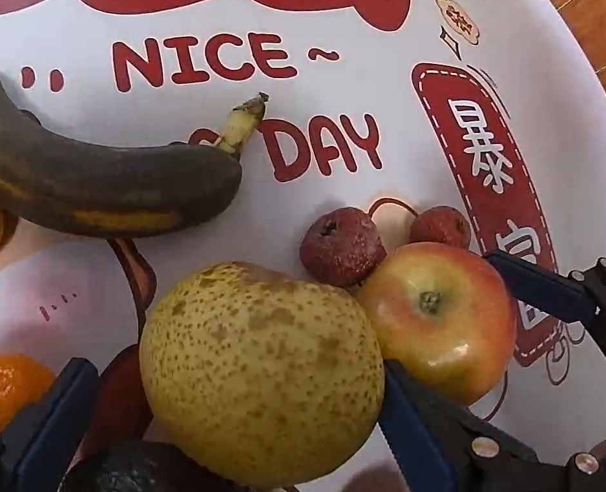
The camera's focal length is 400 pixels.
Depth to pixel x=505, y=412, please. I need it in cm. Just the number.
20.4

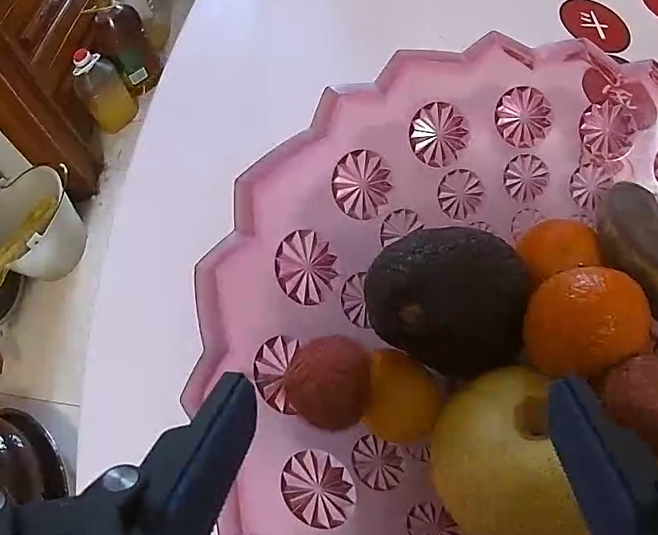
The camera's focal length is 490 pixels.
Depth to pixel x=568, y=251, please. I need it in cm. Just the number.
18.4

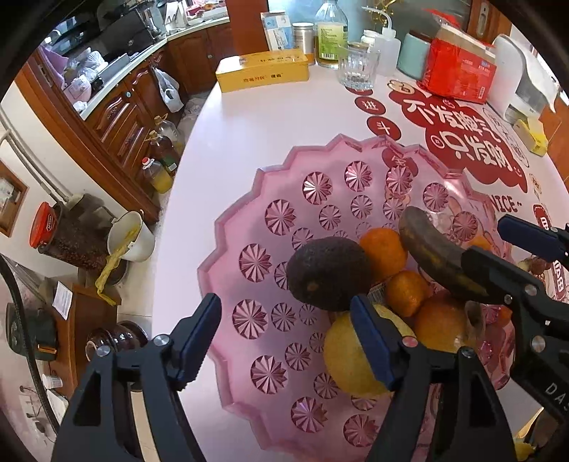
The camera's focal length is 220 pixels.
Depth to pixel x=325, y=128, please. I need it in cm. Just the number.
28.1

